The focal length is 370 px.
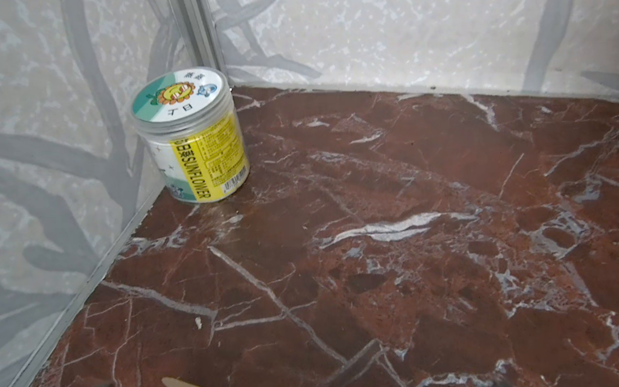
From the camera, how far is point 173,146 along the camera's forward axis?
11.42 inches

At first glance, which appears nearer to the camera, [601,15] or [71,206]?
[71,206]

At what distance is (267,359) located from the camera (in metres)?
0.23

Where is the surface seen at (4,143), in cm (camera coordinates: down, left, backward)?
(-3.6, 23.3, -27.2)

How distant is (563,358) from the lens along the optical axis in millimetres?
218

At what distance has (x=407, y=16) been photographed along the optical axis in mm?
406

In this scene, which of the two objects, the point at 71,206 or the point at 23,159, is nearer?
the point at 23,159

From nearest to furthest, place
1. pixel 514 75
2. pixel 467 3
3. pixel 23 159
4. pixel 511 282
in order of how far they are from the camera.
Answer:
pixel 511 282
pixel 23 159
pixel 467 3
pixel 514 75

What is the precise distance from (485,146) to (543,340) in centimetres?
17.3

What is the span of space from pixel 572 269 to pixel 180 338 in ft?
0.89

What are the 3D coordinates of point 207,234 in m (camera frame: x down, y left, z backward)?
(0.033, 0.087, -0.311)

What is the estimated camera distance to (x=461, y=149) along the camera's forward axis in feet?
1.13

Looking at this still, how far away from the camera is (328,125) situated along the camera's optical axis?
39.4cm

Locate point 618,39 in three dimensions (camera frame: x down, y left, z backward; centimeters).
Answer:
(-14.3, -30.4, -37.2)

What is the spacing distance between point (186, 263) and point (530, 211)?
0.27 metres

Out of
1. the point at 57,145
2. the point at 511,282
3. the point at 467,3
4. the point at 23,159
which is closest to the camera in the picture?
the point at 511,282

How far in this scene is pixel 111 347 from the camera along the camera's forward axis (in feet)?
0.83

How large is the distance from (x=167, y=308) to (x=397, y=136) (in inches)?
10.02

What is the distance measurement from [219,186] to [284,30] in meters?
0.23

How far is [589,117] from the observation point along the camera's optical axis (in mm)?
355

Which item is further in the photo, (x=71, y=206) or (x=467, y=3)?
(x=467, y=3)

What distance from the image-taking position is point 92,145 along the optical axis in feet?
1.14

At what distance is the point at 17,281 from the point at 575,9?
55.2cm
